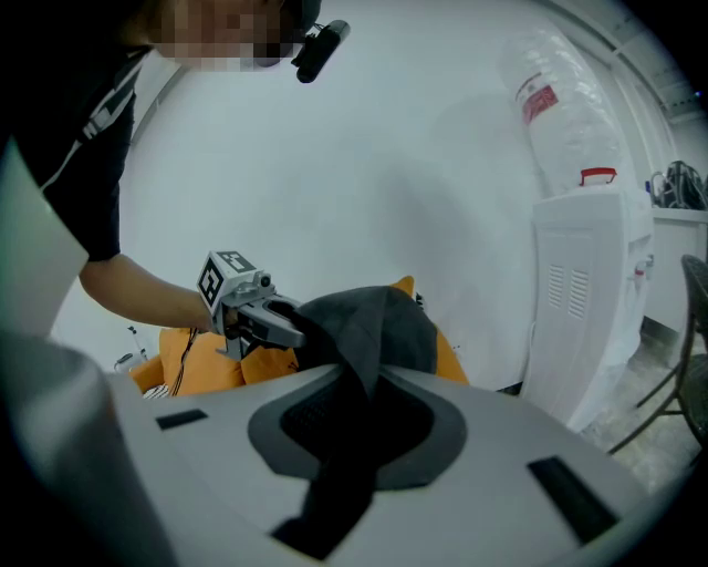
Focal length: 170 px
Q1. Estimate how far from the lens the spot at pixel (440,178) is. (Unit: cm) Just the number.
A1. 41.3

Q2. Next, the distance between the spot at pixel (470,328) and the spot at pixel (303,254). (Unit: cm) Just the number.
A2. 62.1

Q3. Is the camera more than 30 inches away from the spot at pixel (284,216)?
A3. no

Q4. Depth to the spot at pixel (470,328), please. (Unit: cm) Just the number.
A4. 48.7

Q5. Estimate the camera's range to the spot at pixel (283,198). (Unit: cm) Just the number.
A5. 52.7

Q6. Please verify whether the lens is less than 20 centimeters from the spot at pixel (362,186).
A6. no

